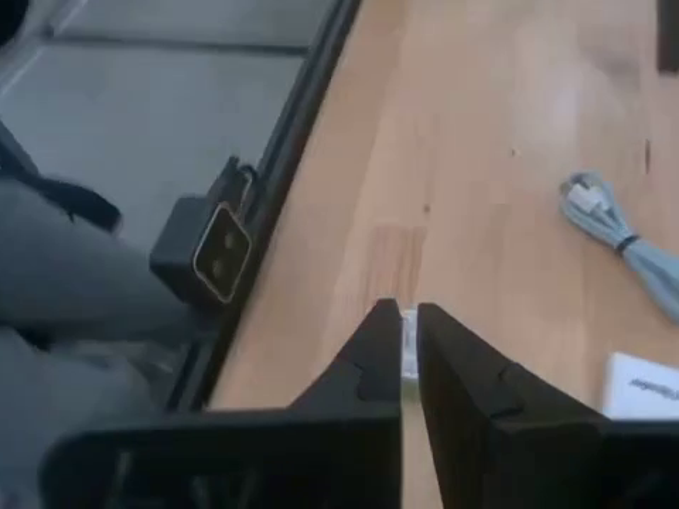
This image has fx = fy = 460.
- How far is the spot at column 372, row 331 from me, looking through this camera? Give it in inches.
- Looks like 3.3 in.
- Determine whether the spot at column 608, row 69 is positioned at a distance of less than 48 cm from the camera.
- Yes
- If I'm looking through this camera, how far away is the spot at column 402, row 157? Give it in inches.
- It's 12.4 in away.
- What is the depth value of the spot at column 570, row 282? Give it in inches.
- Depth: 9.9 in.
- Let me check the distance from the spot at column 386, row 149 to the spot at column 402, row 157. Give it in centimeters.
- approx 1.4 cm
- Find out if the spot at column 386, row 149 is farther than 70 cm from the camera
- No
